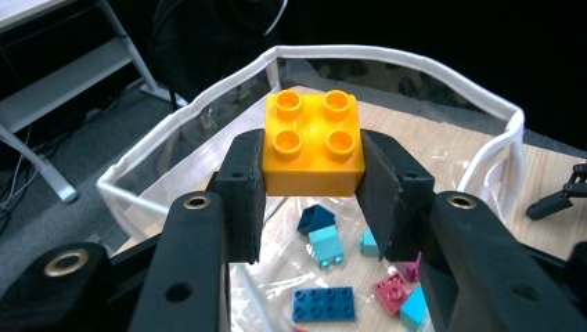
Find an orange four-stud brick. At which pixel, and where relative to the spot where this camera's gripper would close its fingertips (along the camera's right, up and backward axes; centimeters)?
[313,144], offset (0.2, 0.3, 0.1)

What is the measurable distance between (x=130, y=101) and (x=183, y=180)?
2.052 metres

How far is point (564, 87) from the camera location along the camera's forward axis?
0.731 m

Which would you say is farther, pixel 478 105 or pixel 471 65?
pixel 471 65

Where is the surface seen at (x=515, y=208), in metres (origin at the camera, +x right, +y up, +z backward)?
(0.264, -0.050, -0.354)

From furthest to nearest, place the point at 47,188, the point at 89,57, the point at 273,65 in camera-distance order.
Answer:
the point at 89,57, the point at 47,188, the point at 273,65

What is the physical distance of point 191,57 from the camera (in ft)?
3.190

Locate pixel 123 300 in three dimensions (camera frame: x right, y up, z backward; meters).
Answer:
(-0.036, -0.029, -0.063)

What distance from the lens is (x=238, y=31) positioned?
3.363 feet

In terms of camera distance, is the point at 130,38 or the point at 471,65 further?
the point at 130,38

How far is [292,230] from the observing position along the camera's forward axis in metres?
0.386

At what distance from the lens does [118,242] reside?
1253 millimetres

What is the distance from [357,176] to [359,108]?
1.462 feet

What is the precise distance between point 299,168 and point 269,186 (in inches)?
0.53

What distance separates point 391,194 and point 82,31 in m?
2.117

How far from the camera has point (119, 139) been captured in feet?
5.727

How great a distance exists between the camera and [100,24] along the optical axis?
1.700 m

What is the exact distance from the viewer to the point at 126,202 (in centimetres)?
17.9
